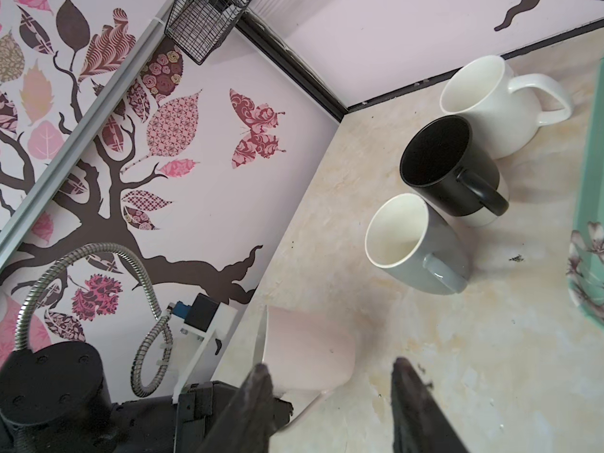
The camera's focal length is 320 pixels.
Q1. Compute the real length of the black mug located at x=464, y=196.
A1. Looks like 125 millimeters.

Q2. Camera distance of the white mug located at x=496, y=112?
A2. It's roughly 355 millimeters from the lens.

